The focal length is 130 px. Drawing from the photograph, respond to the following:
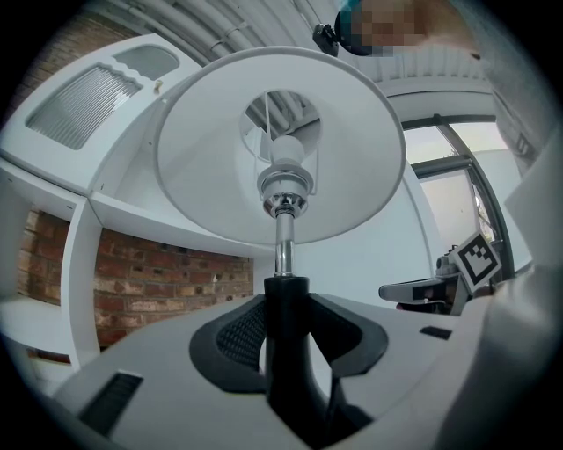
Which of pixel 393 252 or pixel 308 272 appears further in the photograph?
pixel 308 272

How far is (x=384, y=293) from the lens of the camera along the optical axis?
7.05 inches

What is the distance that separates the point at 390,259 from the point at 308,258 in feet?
1.753

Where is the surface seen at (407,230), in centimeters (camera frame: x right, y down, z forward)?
(75.3, 2.4, 63.4)

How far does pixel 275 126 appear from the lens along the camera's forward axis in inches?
47.22

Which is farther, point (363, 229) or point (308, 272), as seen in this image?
point (308, 272)

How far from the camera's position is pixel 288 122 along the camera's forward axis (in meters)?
1.210

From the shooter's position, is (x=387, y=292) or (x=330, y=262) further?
(x=330, y=262)

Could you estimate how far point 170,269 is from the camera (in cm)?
41.9

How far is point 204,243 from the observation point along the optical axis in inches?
15.15

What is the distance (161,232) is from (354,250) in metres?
0.931

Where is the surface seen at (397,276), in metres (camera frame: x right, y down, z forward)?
(0.658, 0.289, 0.606)

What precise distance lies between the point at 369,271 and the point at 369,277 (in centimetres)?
3.8

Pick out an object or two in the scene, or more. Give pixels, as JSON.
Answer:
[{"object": "black stem", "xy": [288, 370]}]

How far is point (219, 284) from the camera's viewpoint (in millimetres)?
596

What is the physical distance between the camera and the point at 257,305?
3.27 inches

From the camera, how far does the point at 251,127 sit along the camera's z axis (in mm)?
619
